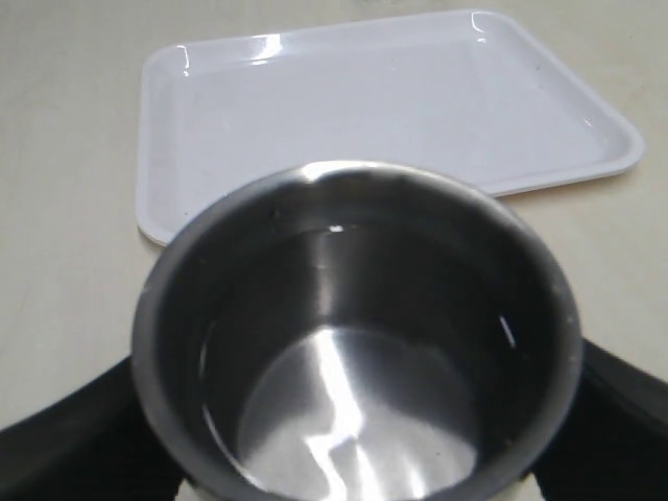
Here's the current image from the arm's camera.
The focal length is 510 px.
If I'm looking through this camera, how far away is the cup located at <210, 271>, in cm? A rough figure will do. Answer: 10 centimetres.
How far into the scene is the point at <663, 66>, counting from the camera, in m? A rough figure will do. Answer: 0.36 metres.
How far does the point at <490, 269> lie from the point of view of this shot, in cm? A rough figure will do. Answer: 10 centimetres.
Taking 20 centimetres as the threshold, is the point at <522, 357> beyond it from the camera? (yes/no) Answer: No.
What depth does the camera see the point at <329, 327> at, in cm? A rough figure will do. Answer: 12 centimetres.
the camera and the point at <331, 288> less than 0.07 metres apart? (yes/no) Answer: No.
